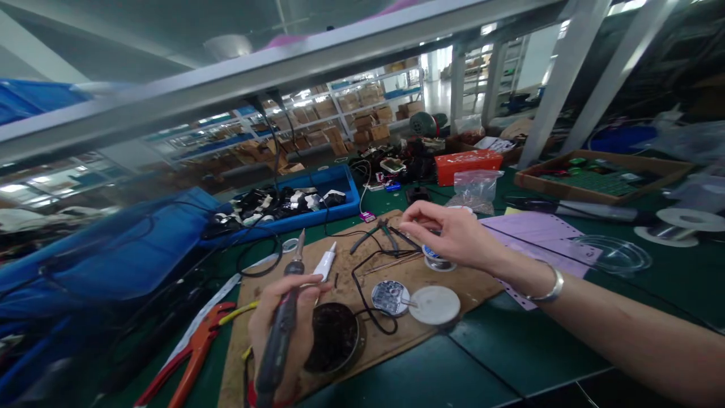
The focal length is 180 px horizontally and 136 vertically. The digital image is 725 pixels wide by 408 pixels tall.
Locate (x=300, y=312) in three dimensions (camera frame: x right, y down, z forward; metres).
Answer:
(-0.066, 0.151, 0.184)

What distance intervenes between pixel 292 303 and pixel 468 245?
0.647ft

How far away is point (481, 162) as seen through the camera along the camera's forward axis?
1.641ft

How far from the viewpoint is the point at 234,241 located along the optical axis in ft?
1.67

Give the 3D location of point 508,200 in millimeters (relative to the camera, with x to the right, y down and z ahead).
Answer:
(359, -6, 437)

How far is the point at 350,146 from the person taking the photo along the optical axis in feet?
12.49

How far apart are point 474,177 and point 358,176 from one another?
43.2 centimetres

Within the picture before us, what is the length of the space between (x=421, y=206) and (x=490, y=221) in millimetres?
321

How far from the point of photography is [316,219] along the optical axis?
0.51 metres

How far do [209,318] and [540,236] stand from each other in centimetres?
71.7

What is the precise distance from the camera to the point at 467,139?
2.276ft

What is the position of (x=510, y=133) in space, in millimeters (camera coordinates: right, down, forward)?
(477, -294, 572)

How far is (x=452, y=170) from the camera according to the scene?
52.5cm

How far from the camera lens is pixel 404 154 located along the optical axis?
2.231 ft

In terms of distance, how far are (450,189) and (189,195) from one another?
2.846ft

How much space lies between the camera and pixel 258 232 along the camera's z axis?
53.9cm

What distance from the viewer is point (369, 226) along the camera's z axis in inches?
19.02

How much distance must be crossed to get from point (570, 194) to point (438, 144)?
0.48 metres
